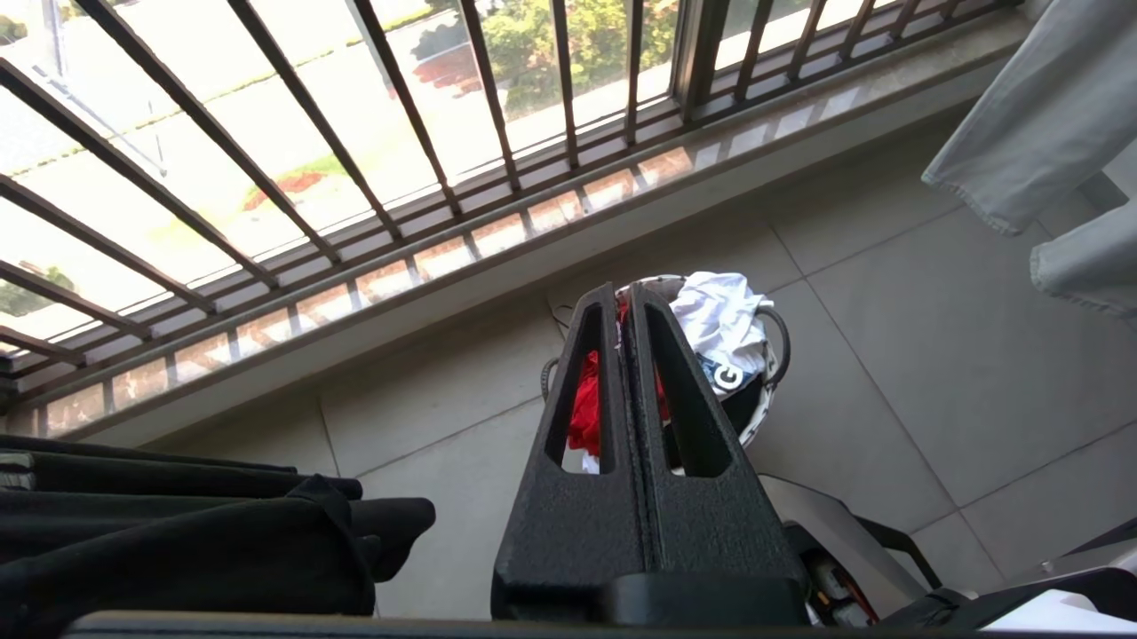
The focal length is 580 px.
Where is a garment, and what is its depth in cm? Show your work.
Position in the image: (716, 303)
Edges: (701, 272), (755, 375)
Apparent size = sqrt((755 - 701)**2 + (375 - 272)**2) = 116 px
Physical size ~ 21.8 cm
Distance from the camera = focal length * physical size / apparent size = 580 * 21.8 / 116 = 109.0 cm
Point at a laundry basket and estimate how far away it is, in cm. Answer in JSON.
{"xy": [748, 409], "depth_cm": 100.9}
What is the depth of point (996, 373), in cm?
132.5
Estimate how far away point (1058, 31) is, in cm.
72.2
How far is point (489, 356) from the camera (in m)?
1.474
